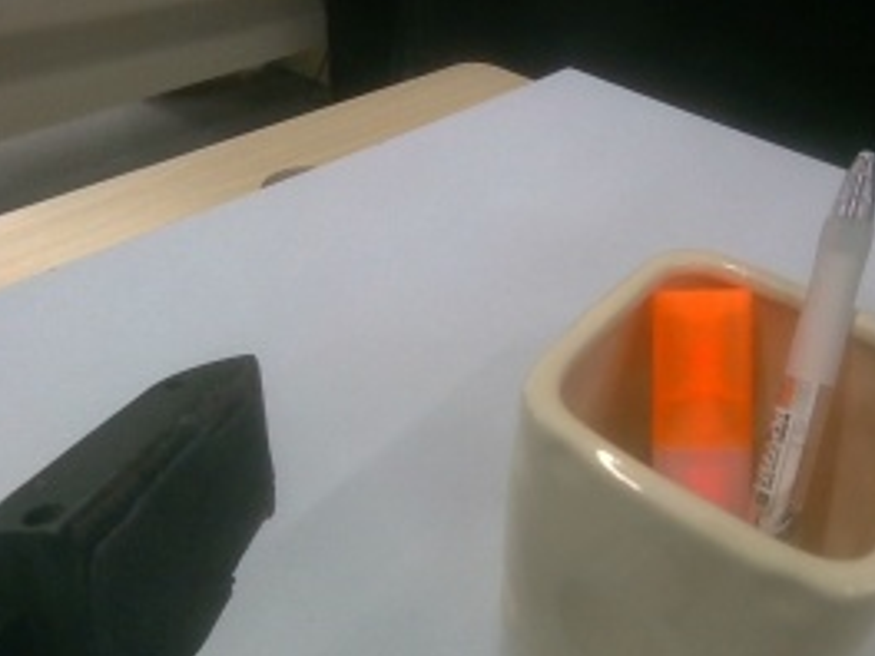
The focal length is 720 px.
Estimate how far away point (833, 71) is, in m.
0.706
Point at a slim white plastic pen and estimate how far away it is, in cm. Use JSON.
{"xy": [813, 369], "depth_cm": 16.6}
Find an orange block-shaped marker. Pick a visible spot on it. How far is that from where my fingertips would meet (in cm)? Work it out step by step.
Where the fingertips would meet: pixel (590, 379), depth ≈ 11.2 cm
Orange block-shaped marker: pixel (704, 385), depth ≈ 17.7 cm
Forward = object depth − fingertip depth = 17.7 − 11.2 = 6.5 cm
Right of the fingertips ≈ 3.4 cm
Down from the fingertips ≈ 0.6 cm
Total distance = √(forward² + right² + down²) = √(6.5² + 3.4² + 0.6²) = 7.4 cm
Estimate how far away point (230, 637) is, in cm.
20.9
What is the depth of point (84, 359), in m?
0.289
